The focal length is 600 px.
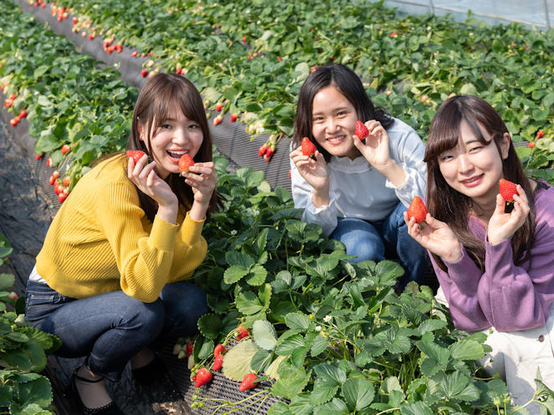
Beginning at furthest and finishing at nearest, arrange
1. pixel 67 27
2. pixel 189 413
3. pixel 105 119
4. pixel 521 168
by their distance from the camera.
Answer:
pixel 67 27
pixel 105 119
pixel 189 413
pixel 521 168

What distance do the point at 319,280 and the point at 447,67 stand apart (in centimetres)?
226

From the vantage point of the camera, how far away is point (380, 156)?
6.98 ft

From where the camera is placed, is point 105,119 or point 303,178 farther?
point 105,119

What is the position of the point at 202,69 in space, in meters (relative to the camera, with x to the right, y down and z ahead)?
(-0.54, -1.01, 4.41)

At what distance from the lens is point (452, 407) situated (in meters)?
1.45

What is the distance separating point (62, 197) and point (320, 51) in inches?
85.9

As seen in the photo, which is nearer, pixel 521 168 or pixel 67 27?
pixel 521 168

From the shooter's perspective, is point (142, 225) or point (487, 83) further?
point (487, 83)

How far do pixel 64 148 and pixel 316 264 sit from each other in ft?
6.83

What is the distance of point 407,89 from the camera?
3.66m

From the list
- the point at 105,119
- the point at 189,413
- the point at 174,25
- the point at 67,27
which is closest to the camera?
the point at 189,413

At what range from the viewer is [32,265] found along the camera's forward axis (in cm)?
300

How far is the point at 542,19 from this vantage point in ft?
18.2

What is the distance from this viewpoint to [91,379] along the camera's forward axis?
2.04 meters

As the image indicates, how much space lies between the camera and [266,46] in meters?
4.61

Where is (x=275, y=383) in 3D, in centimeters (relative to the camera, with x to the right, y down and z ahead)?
(0, 48, 166)

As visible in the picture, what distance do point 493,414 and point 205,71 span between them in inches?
131

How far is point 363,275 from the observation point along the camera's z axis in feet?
6.82

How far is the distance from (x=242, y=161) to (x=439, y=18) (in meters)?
2.72

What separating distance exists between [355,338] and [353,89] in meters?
0.93

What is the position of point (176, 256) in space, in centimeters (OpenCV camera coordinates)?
(-33, 16, 200)

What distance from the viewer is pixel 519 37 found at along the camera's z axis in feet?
15.6
